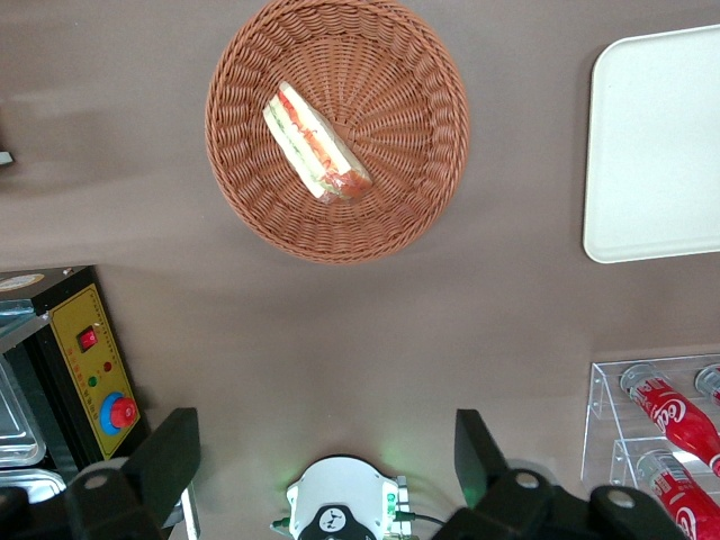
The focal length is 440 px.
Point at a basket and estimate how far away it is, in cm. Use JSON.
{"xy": [405, 169], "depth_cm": 53.2}
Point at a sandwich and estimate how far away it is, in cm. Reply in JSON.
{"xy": [316, 144], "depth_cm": 43.9}
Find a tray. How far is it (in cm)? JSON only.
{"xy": [663, 135], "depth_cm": 51.7}
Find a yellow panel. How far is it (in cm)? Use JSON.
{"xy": [84, 367], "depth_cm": 56.5}
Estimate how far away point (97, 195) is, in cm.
56.7
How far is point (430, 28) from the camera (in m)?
0.44
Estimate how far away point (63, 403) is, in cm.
53.6
